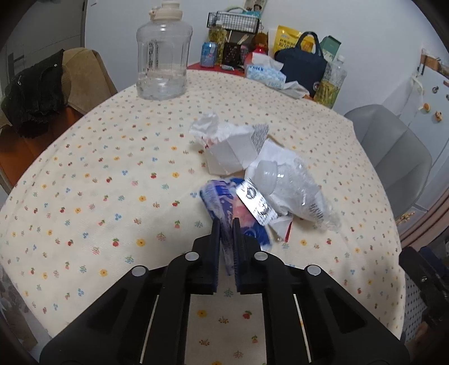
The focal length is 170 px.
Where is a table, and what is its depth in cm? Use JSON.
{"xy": [84, 182], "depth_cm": 16.0}
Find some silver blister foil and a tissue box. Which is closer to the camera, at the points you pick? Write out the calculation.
Silver blister foil: pixel (257, 203), depth ~ 14.5 cm
Tissue box: pixel (265, 75), depth ~ 49.6 cm
Comparison: 14.5 < 49.6
Closer to the camera: silver blister foil
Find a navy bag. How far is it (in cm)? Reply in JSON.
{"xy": [304, 66], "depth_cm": 52.3}
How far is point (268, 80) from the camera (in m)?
0.505
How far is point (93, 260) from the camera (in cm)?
11.0
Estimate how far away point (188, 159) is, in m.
0.217
